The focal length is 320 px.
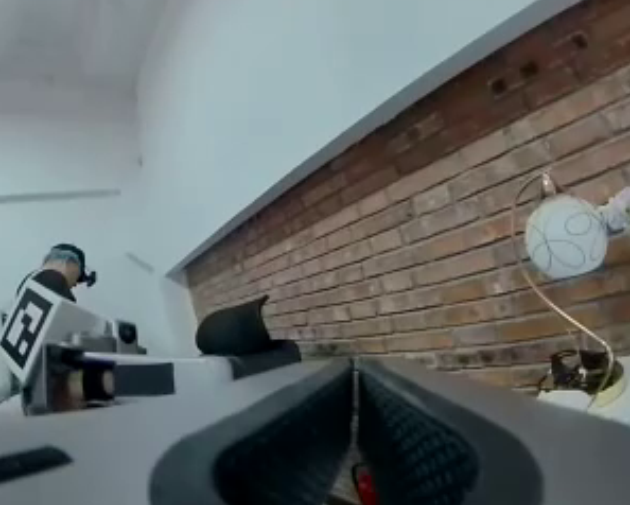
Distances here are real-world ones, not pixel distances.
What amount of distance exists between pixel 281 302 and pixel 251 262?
0.876ft

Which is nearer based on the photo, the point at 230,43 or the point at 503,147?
the point at 503,147

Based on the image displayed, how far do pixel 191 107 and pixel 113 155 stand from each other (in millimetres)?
1285

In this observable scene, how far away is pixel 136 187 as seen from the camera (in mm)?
2386

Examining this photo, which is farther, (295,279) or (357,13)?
(295,279)

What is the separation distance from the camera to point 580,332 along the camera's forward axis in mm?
538

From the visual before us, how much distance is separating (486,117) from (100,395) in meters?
0.776

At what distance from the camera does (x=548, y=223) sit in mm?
408

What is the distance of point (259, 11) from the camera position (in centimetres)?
95.7

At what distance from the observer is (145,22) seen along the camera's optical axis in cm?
186.2

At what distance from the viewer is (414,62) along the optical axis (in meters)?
0.570

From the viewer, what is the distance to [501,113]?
1.907ft

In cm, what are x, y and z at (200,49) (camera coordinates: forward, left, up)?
(136.7, 59.4, 97.8)

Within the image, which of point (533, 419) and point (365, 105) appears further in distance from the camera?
point (365, 105)

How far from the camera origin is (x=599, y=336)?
0.508m

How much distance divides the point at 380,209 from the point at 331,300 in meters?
0.395

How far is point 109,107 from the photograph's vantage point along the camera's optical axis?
92.53 inches

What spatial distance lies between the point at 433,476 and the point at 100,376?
21.0 centimetres

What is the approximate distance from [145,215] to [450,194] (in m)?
2.343

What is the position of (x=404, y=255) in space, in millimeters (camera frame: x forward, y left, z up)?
(859, -243, -12)

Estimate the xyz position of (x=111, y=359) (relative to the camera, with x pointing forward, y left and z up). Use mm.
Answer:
(191, 131, -71)

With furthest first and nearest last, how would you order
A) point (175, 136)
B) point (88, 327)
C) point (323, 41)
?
1. point (175, 136)
2. point (323, 41)
3. point (88, 327)

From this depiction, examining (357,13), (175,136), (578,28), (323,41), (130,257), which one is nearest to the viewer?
(578,28)
